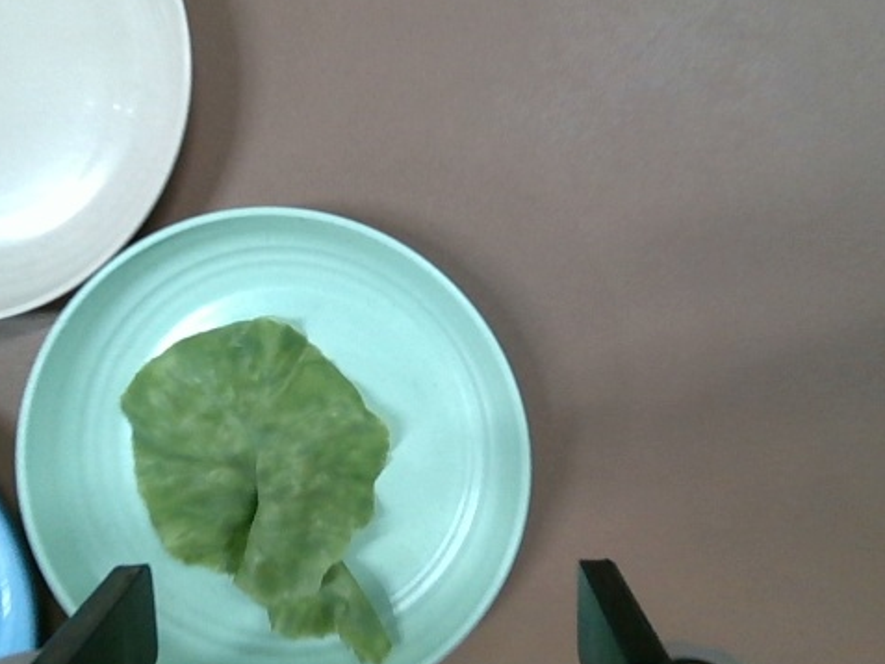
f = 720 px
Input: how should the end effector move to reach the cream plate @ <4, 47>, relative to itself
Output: 16 centimetres left, 15 centimetres up and 15 centimetres forward in the gripper frame.
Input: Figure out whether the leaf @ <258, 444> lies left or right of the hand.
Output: My answer: left.
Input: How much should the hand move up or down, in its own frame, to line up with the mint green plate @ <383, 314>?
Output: In the tool frame, the vertical correction needed to align with the mint green plate @ <383, 314> is 4 centimetres up.
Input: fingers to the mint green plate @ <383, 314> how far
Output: My estimate: 14 centimetres.
